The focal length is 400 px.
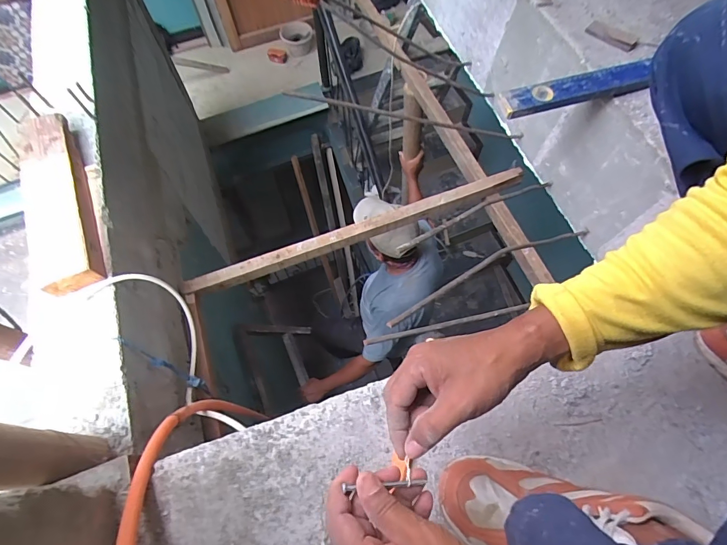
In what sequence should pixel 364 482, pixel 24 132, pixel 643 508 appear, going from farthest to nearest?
pixel 24 132
pixel 643 508
pixel 364 482

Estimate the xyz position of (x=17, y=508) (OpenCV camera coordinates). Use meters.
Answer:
(-0.320, 0.218, 0.369)

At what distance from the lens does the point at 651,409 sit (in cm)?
51.6

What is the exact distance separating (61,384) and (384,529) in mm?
659

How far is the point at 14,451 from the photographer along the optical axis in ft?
1.536

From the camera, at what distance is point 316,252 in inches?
45.55

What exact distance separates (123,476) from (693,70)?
80.2 centimetres

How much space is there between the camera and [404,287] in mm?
1409

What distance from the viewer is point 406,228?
1264mm

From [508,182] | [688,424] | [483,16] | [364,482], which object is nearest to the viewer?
[364,482]

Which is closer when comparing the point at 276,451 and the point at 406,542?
the point at 406,542

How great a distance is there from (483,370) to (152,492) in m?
0.457

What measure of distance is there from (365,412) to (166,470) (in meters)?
0.268

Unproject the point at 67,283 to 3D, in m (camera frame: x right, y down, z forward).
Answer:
(-0.537, 0.021, 0.723)

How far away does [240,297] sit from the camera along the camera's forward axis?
7.302 feet

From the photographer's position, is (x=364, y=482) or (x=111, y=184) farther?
(x=111, y=184)

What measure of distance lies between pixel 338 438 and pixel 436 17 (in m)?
1.282

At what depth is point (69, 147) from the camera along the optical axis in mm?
842

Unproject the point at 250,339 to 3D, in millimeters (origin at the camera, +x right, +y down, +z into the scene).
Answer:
(-444, 262, 1564)

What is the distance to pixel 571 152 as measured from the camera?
88.7cm

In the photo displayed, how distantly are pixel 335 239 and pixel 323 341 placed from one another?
2.667 ft

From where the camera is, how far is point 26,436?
490mm

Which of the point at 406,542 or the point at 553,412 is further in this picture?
the point at 553,412
